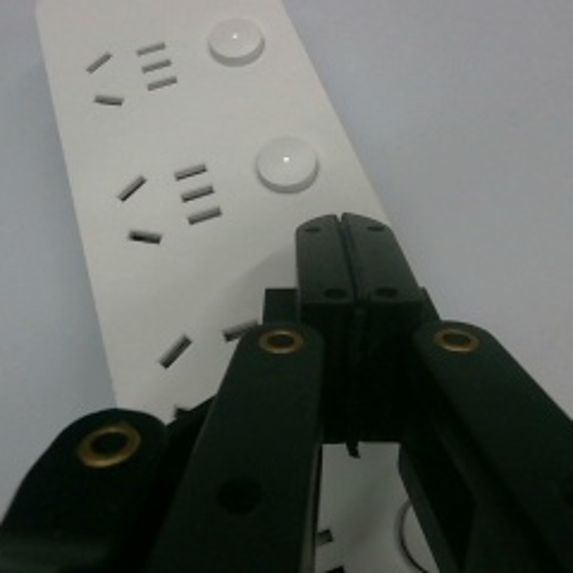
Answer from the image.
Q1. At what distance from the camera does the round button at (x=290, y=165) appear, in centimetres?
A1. Roughly 12.3 centimetres.

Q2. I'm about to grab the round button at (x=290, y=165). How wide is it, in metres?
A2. My estimate is 0.015 metres.

